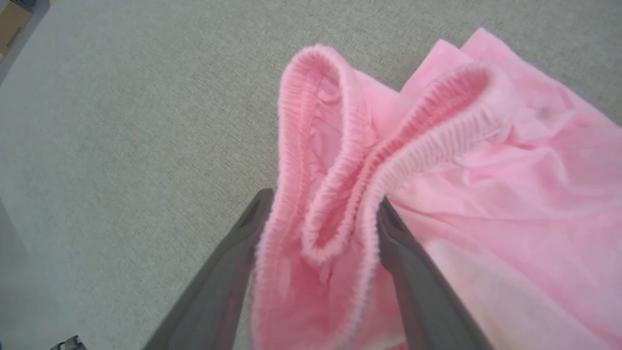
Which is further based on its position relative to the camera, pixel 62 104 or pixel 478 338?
pixel 62 104

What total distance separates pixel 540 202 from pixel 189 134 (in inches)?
8.34

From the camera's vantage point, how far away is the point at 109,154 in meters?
0.194

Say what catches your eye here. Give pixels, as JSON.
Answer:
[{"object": "gathered waistband", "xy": [340, 146]}]

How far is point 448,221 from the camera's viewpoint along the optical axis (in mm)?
117

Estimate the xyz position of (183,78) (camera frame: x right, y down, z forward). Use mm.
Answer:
(-101, -75, 187)

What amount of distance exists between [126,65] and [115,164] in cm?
9.1

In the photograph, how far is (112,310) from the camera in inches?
6.94

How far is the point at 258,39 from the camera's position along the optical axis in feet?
0.586

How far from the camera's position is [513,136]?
11.5cm

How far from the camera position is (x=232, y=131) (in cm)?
16.6

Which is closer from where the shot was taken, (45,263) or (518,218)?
(518,218)

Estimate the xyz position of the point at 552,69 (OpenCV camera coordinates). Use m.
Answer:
(0.139, -0.061, 0.134)

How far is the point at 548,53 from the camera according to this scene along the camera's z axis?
5.37 inches

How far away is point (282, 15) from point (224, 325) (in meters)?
0.198

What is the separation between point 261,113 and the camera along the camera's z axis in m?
0.164

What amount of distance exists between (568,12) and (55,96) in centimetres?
43.5

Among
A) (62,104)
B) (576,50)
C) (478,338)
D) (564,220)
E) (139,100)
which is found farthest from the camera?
(62,104)
